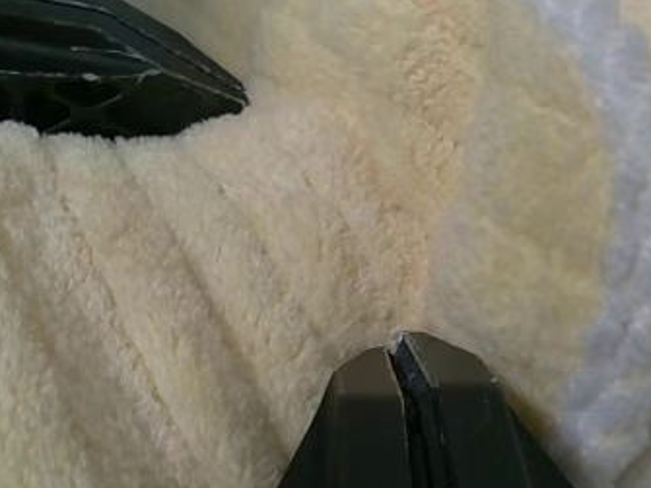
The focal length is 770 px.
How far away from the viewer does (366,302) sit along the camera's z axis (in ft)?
0.324

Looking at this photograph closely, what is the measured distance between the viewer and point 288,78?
0.128m

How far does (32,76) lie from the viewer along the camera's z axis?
0.121m

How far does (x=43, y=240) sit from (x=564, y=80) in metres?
0.063

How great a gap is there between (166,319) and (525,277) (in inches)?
1.64

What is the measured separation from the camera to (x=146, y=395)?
83 mm

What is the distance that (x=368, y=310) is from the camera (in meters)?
0.098

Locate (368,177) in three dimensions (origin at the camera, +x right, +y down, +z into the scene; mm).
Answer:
(6, -9, 111)

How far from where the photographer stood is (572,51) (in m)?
0.083

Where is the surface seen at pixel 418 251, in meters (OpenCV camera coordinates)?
(0.013, 0.001, 0.104)

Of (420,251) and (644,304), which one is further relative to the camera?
(420,251)

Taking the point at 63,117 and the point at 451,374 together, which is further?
the point at 63,117

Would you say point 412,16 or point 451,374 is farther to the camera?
point 412,16

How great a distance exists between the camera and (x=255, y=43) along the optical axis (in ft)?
0.438

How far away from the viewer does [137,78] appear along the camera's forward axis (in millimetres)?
124

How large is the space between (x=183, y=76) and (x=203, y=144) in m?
0.014

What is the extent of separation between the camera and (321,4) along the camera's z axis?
122 millimetres

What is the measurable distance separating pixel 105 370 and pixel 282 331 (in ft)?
0.073

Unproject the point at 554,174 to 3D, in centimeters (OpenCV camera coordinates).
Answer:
(2.5, -0.8, 8.5)

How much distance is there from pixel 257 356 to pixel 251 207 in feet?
0.080
